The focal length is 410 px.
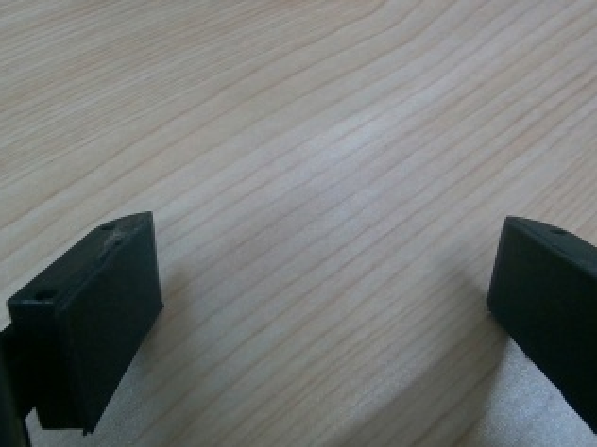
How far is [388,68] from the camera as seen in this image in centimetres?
13.8

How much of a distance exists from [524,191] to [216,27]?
114 millimetres

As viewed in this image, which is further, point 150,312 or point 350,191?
point 350,191

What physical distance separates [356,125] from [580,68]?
0.268 ft

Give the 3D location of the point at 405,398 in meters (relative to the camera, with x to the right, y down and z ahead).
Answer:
(0.024, 0.039, 0.091)

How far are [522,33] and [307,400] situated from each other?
0.144 m

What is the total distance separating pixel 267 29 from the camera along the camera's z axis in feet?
0.474

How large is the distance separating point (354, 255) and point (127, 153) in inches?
2.83

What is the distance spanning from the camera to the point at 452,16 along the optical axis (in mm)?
151

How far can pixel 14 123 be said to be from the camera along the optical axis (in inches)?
4.85

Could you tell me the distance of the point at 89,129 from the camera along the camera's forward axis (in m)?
0.123

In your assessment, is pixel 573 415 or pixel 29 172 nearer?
pixel 573 415

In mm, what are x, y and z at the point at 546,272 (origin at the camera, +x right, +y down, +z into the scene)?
(45, 9, 75)

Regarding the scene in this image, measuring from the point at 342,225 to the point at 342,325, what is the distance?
0.027 meters

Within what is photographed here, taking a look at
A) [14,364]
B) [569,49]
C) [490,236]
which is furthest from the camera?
[569,49]

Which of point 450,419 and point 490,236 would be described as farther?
point 490,236

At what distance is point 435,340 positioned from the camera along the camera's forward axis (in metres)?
0.097

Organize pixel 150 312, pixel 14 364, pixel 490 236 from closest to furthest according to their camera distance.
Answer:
pixel 14 364
pixel 150 312
pixel 490 236

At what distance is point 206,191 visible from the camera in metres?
0.114

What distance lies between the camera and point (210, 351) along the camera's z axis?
9.5 cm

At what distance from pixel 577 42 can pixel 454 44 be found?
0.143 ft

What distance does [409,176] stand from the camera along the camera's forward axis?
118 millimetres

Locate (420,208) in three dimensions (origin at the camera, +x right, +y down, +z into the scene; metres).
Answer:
(0.033, -0.004, 0.114)
